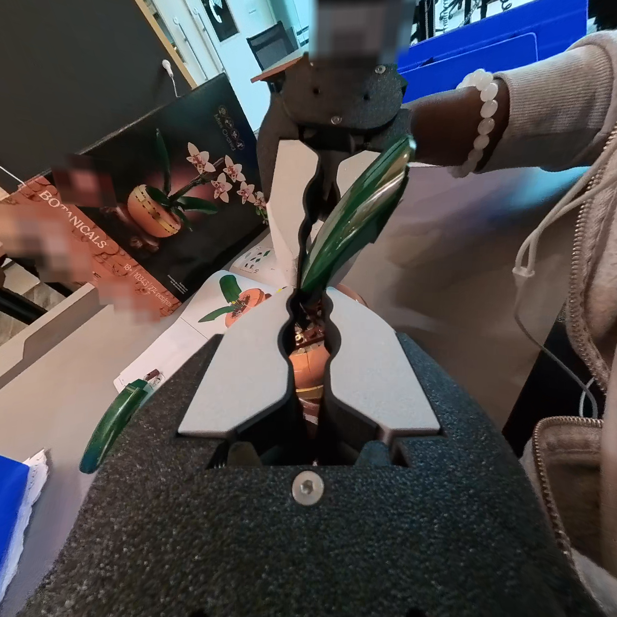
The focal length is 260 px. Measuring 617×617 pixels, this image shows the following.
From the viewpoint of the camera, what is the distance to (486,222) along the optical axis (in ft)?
0.845

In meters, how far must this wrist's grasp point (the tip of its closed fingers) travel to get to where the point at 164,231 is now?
0.274

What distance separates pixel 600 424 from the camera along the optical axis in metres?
0.128

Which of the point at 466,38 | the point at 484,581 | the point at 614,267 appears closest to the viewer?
the point at 484,581

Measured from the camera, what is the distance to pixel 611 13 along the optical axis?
46.90 inches

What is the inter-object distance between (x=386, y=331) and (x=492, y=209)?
0.259m

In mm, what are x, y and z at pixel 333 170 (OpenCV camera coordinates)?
(16, -92, 171)

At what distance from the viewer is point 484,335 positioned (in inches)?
7.36

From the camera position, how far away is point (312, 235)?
13.52 inches

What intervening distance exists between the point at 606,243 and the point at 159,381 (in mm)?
363

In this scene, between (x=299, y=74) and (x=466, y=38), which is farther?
(x=466, y=38)

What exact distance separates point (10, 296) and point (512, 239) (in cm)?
220.0

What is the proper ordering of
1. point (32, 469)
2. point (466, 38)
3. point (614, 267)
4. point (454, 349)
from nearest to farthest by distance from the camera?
point (614, 267)
point (454, 349)
point (32, 469)
point (466, 38)

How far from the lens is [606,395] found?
5.09 inches

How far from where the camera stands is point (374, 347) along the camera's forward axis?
88 mm

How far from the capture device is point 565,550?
108 millimetres

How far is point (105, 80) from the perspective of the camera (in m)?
0.340

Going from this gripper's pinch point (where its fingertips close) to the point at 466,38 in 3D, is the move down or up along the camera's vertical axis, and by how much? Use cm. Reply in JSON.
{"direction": "up", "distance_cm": 40.6}

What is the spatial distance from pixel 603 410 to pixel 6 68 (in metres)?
0.614

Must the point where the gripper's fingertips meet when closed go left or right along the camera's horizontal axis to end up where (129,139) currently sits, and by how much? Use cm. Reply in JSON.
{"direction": "left", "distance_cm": 19.2}

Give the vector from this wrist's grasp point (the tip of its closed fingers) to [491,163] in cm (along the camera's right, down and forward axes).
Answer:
(15.2, -11.1, 7.1)

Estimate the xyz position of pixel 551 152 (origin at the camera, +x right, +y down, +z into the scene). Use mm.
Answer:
(192, -124, 205)

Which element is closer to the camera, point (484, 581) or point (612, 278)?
point (484, 581)

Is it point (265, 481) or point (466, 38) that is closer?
point (265, 481)

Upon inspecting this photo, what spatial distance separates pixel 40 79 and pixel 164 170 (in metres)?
0.183

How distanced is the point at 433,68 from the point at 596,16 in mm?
1891

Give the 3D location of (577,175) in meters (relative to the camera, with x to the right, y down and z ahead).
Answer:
(0.254, -0.126, 0.245)
